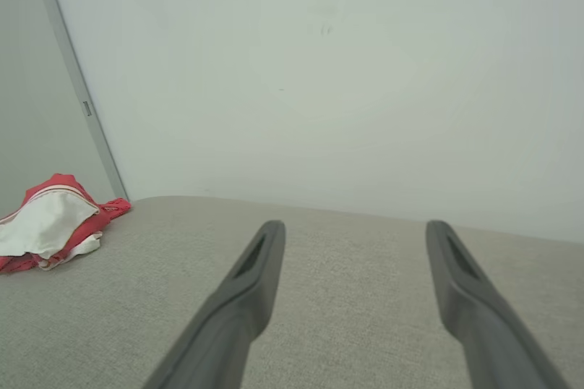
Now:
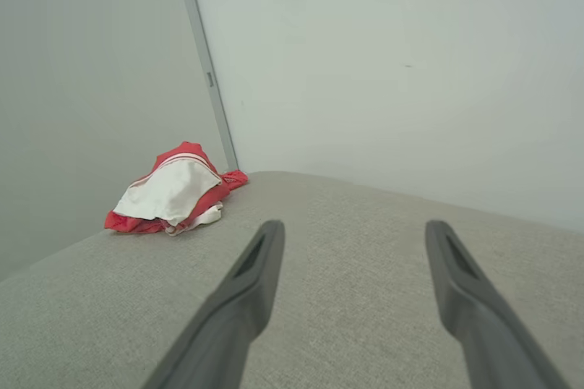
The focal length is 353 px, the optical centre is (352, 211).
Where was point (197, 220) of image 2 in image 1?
[73, 251]
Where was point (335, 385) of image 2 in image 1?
hidden
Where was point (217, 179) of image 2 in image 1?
[95, 209]
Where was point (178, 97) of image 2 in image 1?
[50, 128]
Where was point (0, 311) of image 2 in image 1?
out of view
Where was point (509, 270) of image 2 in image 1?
[364, 258]
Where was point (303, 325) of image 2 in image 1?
[179, 329]
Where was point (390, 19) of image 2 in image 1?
[262, 47]
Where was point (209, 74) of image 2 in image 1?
[85, 102]
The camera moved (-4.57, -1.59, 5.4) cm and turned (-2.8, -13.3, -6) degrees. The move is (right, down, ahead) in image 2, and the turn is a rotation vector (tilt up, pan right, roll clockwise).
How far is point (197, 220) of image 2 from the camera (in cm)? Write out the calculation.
Match in image 1: (73, 251)
Lens distortion: too large to triangulate
Depth ~ 45.2 cm
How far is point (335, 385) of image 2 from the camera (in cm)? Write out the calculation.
Match in image 1: hidden, so can't triangulate
Depth ~ 23.1 cm
